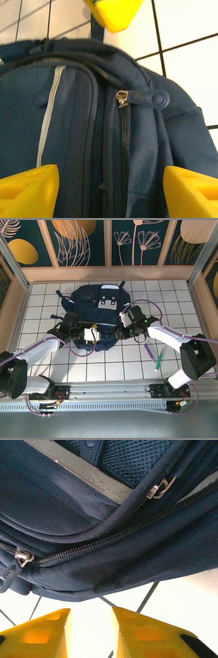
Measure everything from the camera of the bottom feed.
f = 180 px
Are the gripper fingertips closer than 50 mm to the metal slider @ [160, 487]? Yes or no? no
